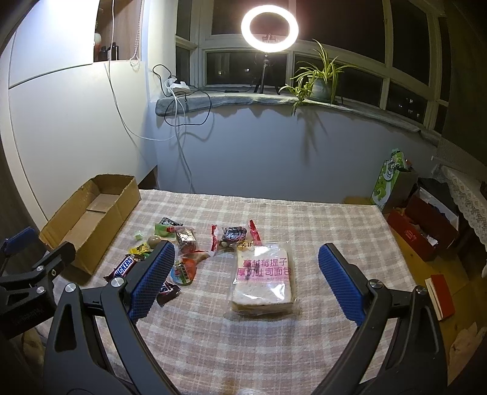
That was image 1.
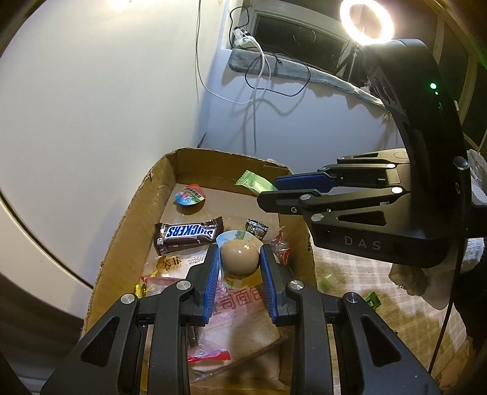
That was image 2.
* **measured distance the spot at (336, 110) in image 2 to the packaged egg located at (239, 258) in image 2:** 0.654 m.
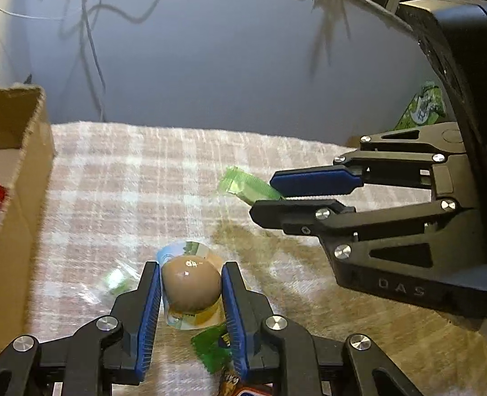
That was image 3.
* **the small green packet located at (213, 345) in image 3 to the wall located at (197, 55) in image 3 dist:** 0.604 m.
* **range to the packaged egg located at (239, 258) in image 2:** 0.112 m.
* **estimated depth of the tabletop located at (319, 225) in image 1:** 0.372 m.
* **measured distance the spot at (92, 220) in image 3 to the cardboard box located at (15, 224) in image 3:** 0.067 m.
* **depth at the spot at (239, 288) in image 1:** 0.227 m.
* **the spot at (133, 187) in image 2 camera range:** 0.244 m.
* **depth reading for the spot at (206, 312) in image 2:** 0.068 m.
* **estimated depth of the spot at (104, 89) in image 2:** 0.119 m.
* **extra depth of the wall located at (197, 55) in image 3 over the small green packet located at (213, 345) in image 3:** 0.432 m.
